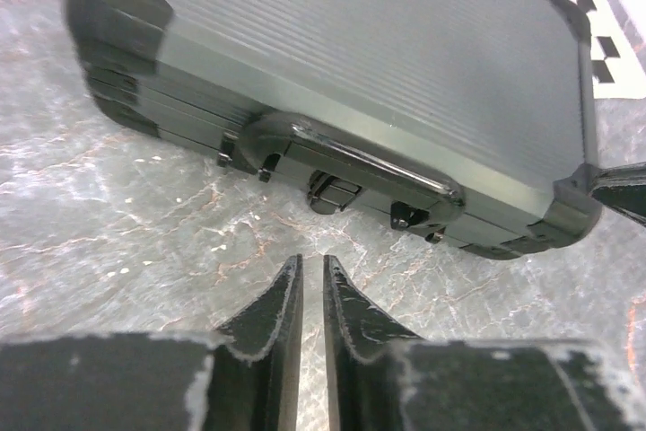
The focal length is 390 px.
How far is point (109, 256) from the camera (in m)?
0.233
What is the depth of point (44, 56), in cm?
25.5
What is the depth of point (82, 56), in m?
0.194
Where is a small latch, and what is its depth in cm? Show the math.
Location: (332, 193)
Endpoints: (309, 187), (349, 203)
Span in the image = sqrt((349 - 309)^2 + (203 - 187)^2) = 43 px
Physical span ≈ 2.8 cm
Distance = focal length * physical span / span in the image = 390 * 2.8 / 43 = 25.4 cm
